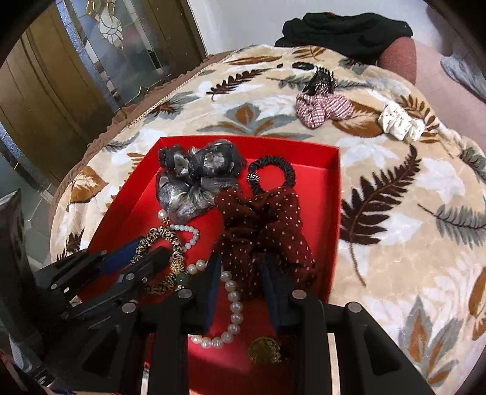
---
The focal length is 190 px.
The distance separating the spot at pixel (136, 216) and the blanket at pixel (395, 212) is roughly 0.302 m.
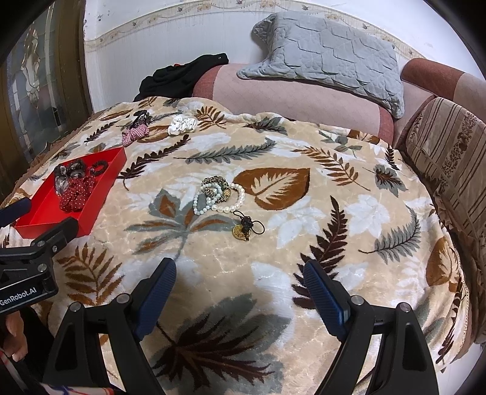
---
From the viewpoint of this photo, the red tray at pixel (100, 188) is 0.259 m away.
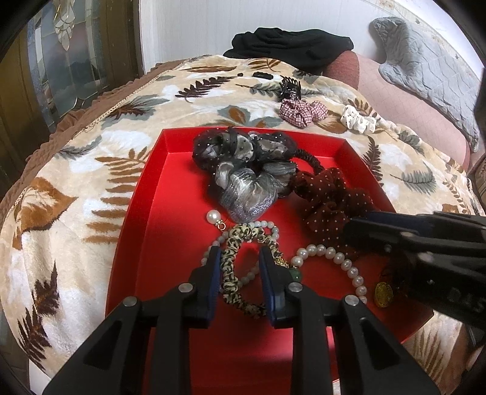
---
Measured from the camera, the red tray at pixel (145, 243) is 0.135 m away.
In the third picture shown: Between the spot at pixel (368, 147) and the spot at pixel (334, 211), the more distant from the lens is the spot at pixel (368, 147).
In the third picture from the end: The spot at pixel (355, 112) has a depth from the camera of 0.242 m.
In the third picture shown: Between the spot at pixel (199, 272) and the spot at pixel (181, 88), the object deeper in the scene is the spot at pixel (181, 88).
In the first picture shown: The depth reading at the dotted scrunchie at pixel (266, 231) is 0.123 m.
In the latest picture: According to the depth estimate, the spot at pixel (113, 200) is 0.159 m from the camera.
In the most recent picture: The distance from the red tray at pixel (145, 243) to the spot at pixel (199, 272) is 0.070 m.
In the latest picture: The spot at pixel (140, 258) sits 0.126 m from the camera.
